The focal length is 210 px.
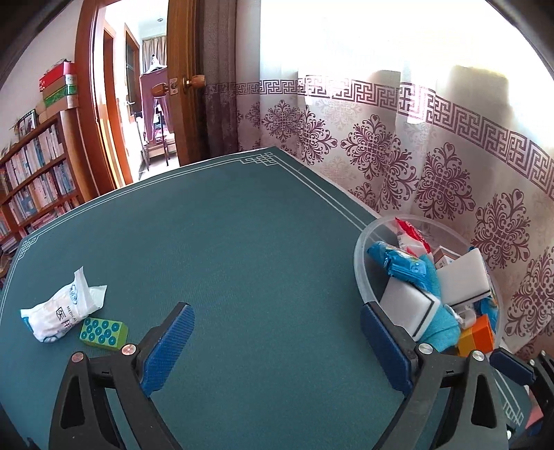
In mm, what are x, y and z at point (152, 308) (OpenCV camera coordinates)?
(-133, 69, 189)

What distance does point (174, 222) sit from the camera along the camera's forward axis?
29.1 centimetres

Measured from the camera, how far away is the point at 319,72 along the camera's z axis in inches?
12.06

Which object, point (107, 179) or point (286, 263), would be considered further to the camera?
point (107, 179)

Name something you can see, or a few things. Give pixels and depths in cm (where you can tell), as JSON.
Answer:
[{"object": "white packet", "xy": [59, 311]}, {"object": "clear bowl", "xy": [360, 263]}, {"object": "worktop", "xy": [242, 242], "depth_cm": 26.5}]

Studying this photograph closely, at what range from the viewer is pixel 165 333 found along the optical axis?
0.079 meters

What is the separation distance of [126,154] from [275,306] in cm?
262.8

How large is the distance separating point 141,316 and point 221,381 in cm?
10.9

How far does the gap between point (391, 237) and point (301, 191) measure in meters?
0.170

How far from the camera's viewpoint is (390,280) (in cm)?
17.6

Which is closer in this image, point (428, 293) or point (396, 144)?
point (428, 293)

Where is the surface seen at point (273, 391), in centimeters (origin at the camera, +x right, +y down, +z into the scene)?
(-0.4, 11.9, 14.1)

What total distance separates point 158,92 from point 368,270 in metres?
0.769

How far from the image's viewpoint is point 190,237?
0.268 m

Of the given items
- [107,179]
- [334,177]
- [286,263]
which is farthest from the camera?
[107,179]

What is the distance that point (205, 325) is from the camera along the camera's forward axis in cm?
18.3

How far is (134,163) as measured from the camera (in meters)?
2.161

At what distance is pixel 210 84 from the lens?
703 millimetres
